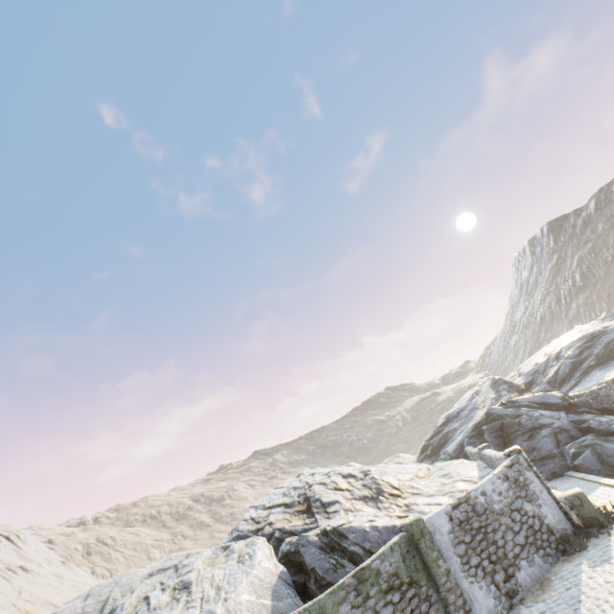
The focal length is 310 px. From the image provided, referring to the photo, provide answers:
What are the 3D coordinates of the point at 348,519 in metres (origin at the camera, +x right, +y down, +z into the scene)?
(1.78, 9.05, 13.08)

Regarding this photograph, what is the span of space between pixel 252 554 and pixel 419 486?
10.7 meters

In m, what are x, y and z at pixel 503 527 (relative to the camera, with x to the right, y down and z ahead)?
(6.84, 7.68, 10.71)

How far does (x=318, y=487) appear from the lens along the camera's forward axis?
18984 mm

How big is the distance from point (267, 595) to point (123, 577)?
7.22m

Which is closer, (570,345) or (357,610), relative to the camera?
(357,610)

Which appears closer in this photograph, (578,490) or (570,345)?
(578,490)

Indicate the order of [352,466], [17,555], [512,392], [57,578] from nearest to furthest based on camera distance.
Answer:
[352,466]
[512,392]
[57,578]
[17,555]

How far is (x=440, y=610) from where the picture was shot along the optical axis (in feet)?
29.1

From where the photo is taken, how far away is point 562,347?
98.4 feet

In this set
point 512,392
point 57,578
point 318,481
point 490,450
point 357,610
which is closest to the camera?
point 357,610

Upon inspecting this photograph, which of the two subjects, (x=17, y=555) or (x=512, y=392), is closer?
(x=512, y=392)

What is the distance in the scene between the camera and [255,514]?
18047 mm

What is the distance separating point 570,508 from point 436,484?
7755 millimetres

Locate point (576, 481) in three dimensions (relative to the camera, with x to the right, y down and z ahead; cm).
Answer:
(1412, 914, 1611)

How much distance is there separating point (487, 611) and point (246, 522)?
12.2 meters

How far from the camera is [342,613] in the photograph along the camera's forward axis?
8305mm

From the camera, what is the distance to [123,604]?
10.3 metres

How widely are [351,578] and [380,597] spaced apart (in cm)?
92

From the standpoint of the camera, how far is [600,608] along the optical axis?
7762mm

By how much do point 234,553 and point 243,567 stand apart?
4.30ft

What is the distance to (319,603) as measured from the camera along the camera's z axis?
8.31 m

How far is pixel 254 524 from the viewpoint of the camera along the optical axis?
16750mm
